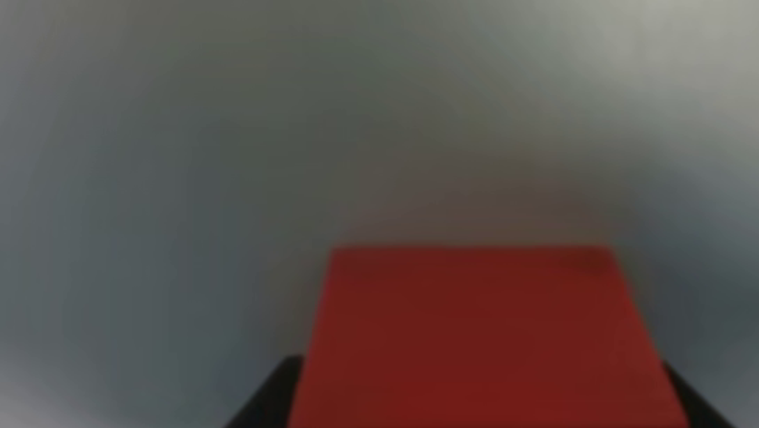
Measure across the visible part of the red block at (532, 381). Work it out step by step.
Actual size ≈ 4.3 cm
Edges: (301, 381), (669, 381)
Size in the image = 669 − 301 = 368 px
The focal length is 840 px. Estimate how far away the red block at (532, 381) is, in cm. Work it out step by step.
Depth = focal length × actual size / size in the image = 840 × 4.3 / 368 = 9.8 cm
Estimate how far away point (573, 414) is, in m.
0.093
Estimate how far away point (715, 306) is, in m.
0.127
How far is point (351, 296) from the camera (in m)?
0.112
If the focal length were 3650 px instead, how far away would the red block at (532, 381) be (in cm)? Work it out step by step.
Depth = focal length × actual size / size in the image = 3650 × 4.3 / 368 = 42.6 cm
